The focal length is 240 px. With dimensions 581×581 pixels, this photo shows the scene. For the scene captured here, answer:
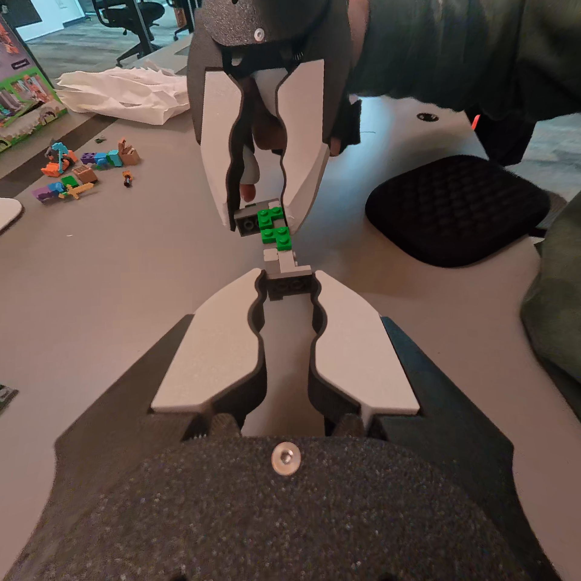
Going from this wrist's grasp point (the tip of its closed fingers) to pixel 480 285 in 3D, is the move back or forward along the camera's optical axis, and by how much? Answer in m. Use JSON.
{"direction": "forward", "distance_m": 0.067}

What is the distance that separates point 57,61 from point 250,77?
15.390 feet

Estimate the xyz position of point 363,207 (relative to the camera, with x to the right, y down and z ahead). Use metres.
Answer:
(0.081, -0.093, 0.273)

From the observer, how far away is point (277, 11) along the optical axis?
0.422 ft

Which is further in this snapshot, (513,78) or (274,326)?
(513,78)

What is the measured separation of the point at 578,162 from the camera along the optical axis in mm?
1666

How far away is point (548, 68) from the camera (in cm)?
20.0

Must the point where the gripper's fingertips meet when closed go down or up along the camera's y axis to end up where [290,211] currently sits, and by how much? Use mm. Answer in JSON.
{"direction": "up", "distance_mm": 40}

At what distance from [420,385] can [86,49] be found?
5227 millimetres

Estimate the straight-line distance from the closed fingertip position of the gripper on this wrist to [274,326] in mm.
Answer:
61

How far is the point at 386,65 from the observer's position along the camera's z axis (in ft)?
0.65

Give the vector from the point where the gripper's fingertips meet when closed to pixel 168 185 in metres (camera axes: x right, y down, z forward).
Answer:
(-0.148, -0.120, 0.154)

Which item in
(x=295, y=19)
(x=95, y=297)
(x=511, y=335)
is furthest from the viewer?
(x=95, y=297)

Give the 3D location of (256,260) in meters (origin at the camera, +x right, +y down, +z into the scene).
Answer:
(-0.032, -0.029, 0.229)

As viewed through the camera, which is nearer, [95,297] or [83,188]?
[95,297]

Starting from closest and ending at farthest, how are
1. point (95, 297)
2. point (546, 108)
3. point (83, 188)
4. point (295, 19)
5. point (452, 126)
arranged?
1. point (295, 19)
2. point (95, 297)
3. point (546, 108)
4. point (83, 188)
5. point (452, 126)

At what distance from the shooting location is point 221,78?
147mm

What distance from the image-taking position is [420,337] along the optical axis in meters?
0.18

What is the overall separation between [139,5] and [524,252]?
387.6cm

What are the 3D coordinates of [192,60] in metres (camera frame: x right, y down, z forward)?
(-0.060, -0.141, 0.149)

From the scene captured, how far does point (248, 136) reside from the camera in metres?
0.18

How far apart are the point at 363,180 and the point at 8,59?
1.723ft

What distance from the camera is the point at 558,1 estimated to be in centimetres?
18.4

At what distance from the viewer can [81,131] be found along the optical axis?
38.0cm

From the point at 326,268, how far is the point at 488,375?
14.2 cm

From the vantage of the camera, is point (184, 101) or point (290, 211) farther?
point (184, 101)

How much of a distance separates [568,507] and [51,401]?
0.31 metres
